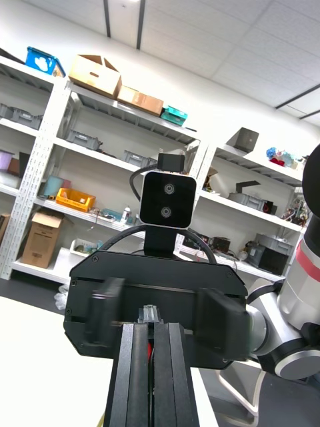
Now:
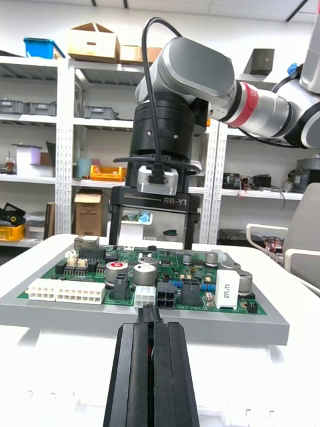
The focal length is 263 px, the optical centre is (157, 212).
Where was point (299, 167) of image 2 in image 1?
[256, 241]
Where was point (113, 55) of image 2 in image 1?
[112, 92]
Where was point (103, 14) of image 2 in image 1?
[114, 47]
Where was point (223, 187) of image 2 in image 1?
[184, 243]
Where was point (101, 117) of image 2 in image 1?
[83, 144]
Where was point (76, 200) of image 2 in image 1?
[34, 219]
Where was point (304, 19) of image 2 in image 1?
[290, 112]
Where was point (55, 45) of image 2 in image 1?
[57, 63]
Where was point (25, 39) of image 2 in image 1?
[28, 48]
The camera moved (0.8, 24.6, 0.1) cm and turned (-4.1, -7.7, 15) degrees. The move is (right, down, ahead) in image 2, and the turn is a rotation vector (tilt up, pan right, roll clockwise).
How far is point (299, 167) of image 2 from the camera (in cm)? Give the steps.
Match in image 1: (256, 241)
Lens distortion: small
Corrected for the turn = (256, 241) rotated by (4.1, 7.7, -15) degrees = (300, 190)
Parallax in y = 190 - 167 = 23 px
Pixels from centre = 190 - 212 = -22 px
Depth = (focal length · move down - pixels from centre · move ahead) / parallax = (263 · 24.6 - (-22) · 0.1) / 23 = (6469.8 - (-2.2)) / 23 = 6472 / 23 = 281.4 cm
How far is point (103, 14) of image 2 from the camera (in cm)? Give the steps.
Match in image 1: (114, 47)
Lens distortion: too large to triangulate
Estimated depth ≈ 268.3 cm
